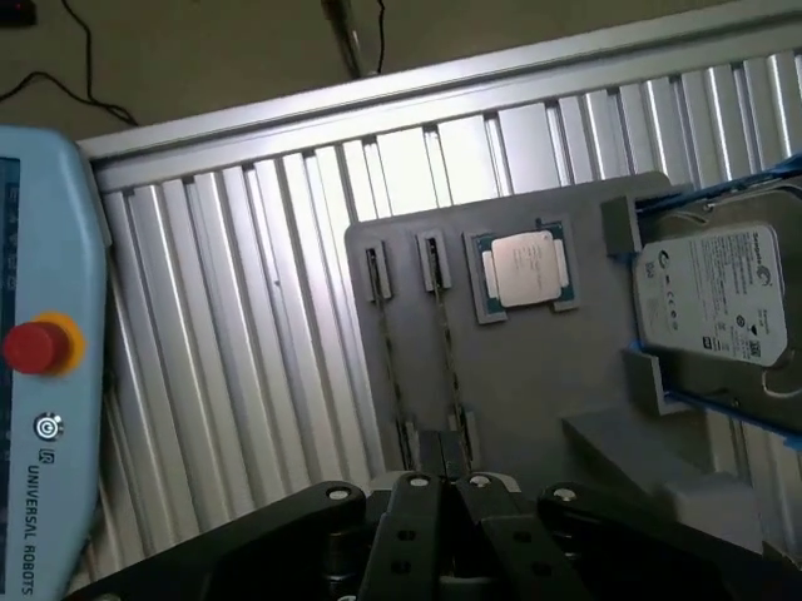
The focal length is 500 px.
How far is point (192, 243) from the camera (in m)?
0.319
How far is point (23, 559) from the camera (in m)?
0.294
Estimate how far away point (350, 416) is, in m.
0.322
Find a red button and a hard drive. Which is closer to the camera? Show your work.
Red button: at (34, 344), depth: about 26.6 cm
Hard drive: at (717, 272), depth: about 22.3 cm
Depths: 22.3 < 26.6
Answer: hard drive
